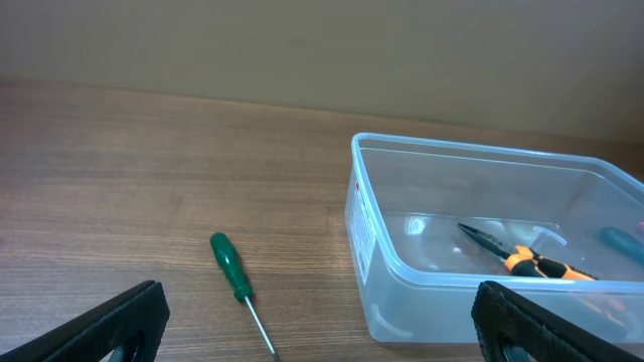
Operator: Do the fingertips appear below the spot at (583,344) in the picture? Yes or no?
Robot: No
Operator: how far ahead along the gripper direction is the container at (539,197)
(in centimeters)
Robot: 28.1
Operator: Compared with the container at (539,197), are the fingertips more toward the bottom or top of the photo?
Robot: Bottom
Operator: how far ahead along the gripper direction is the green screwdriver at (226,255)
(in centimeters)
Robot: 15.8
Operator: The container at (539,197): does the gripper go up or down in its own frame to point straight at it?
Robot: down
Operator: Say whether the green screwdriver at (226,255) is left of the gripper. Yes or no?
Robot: Yes
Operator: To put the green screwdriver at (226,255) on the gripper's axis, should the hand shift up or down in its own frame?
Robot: down
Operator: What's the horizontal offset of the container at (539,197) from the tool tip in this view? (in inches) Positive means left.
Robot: -10.5
